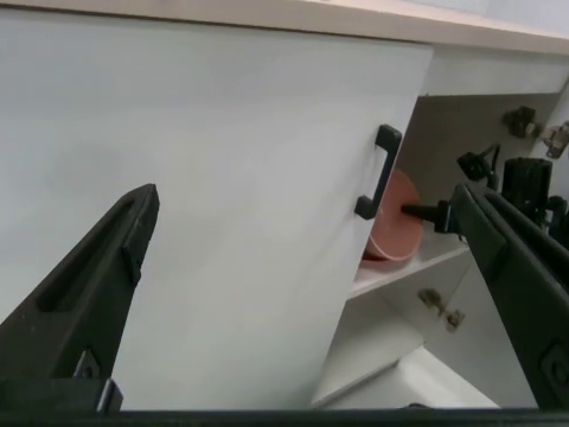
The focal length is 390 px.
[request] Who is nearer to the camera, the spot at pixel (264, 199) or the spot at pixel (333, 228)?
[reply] the spot at pixel (264, 199)
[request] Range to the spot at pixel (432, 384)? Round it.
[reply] approximately 0.93 m
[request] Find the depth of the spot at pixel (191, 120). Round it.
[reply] approximately 0.26 m
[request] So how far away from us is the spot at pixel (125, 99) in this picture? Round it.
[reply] approximately 0.22 m
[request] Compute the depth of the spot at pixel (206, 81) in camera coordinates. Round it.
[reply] approximately 0.25 m
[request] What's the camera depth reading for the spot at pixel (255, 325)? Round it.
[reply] approximately 0.42 m
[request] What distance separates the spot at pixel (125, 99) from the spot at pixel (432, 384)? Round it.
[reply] approximately 0.96 m
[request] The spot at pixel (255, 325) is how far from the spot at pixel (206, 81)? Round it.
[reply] approximately 0.27 m
